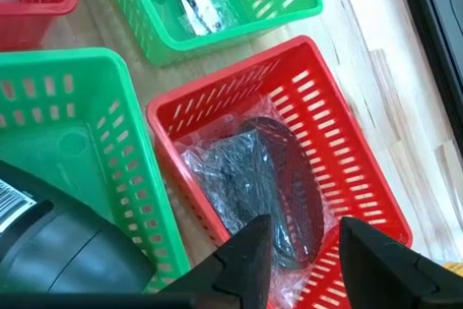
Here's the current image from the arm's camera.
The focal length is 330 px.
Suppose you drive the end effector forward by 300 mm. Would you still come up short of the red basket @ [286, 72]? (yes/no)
no
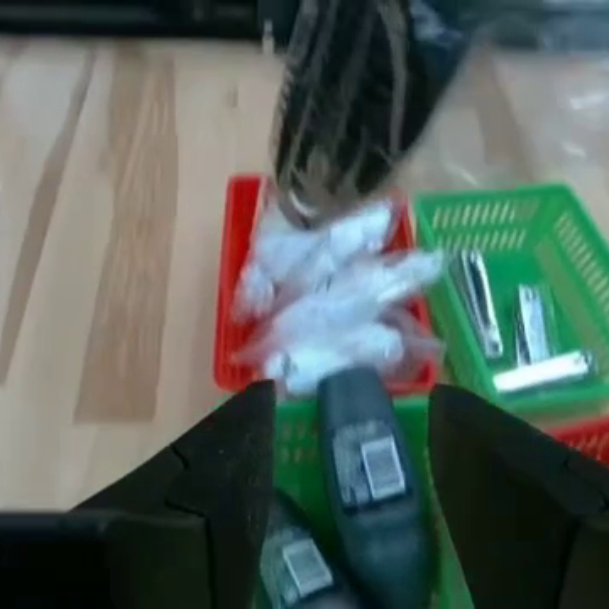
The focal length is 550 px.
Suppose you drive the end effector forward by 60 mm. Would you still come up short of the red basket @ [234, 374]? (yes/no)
yes
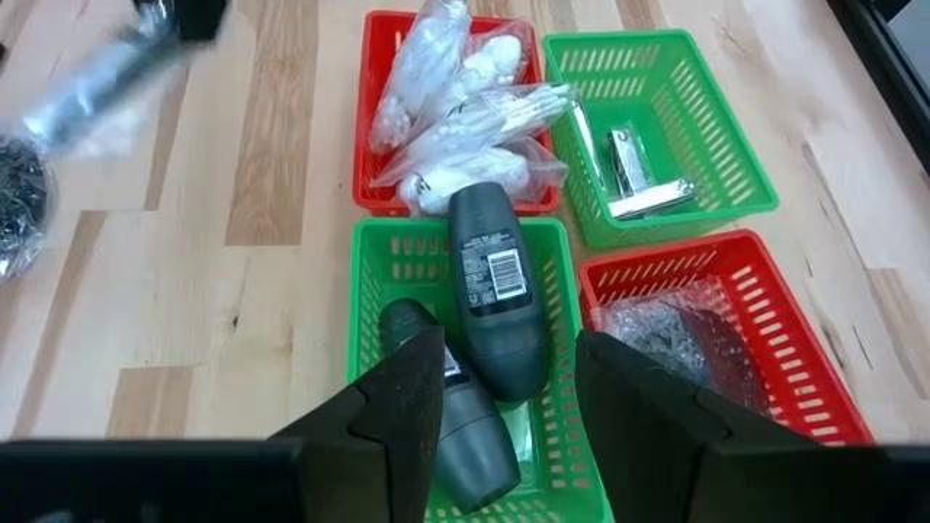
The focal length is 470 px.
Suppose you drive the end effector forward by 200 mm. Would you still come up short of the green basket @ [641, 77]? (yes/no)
yes
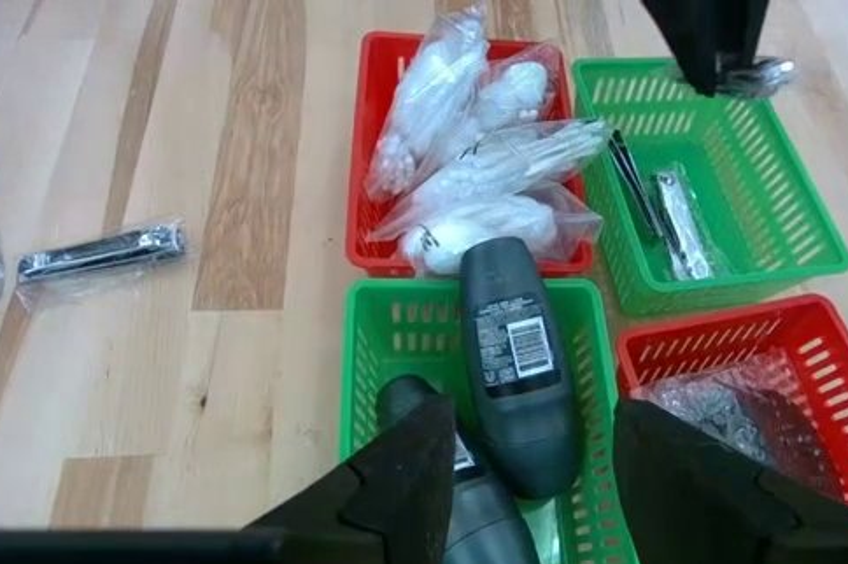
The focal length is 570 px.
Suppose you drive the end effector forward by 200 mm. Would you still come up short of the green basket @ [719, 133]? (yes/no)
yes
